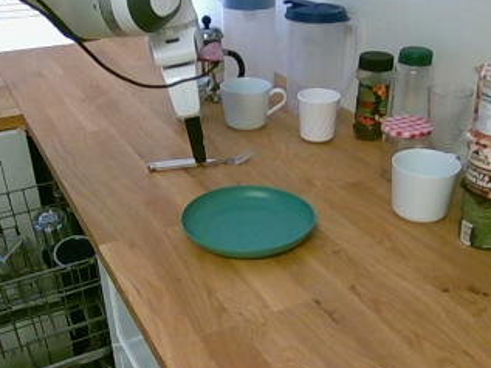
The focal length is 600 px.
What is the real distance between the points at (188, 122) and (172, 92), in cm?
7.5
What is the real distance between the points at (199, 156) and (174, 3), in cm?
25.1
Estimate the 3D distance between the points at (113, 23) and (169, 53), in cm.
9.2
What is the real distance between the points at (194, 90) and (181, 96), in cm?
2.1
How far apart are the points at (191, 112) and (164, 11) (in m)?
0.148
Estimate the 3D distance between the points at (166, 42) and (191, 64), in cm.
5.1
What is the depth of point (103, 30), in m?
0.833
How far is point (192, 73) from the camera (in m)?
0.884
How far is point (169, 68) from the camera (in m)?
0.889
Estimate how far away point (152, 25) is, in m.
0.817
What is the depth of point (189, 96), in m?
0.895
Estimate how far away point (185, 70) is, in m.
0.884
